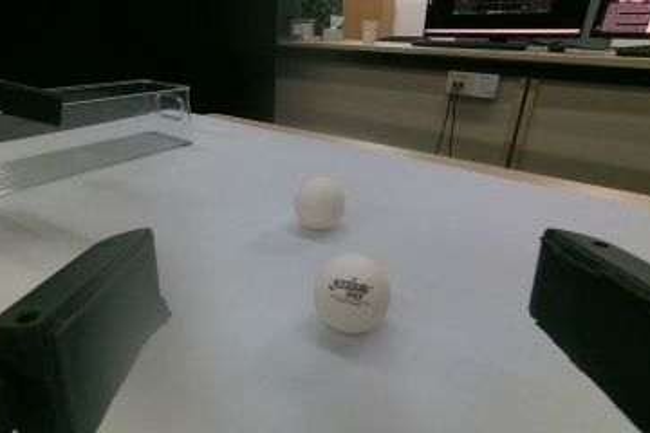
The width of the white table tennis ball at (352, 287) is 1.4 inches.
